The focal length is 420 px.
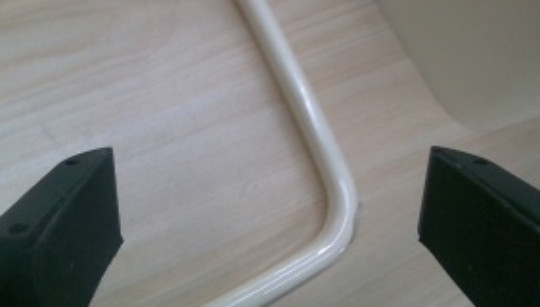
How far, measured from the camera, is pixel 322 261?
16.8cm

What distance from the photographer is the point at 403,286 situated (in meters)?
0.18

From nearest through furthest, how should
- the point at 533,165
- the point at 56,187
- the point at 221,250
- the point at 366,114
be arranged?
the point at 56,187 < the point at 221,250 < the point at 366,114 < the point at 533,165

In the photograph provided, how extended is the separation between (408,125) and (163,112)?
112 millimetres

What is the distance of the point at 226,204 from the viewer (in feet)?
0.54

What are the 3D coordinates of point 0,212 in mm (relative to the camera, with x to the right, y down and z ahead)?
(-94, 21, 137)

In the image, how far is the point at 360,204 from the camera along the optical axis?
181 mm

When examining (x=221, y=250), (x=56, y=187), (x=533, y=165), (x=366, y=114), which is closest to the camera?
(x=56, y=187)

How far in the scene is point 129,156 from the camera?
15.6cm

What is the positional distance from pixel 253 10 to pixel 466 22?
89mm

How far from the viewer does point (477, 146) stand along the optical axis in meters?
0.21

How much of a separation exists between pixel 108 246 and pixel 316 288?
0.332ft

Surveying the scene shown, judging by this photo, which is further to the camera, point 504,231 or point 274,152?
point 274,152

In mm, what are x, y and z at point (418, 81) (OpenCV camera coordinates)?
(71, -35, 209)

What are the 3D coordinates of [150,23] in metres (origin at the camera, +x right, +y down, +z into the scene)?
(-0.052, -0.056, 0.174)

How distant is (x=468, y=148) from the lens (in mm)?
206

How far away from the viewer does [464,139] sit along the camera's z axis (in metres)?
0.21

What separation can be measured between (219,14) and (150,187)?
0.277 feet

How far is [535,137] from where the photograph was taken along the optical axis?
22.1 centimetres

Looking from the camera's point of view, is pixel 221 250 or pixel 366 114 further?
pixel 366 114

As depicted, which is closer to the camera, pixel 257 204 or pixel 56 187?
pixel 56 187

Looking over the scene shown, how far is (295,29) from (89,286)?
0.500 ft

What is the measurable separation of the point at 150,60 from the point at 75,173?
3.98 inches
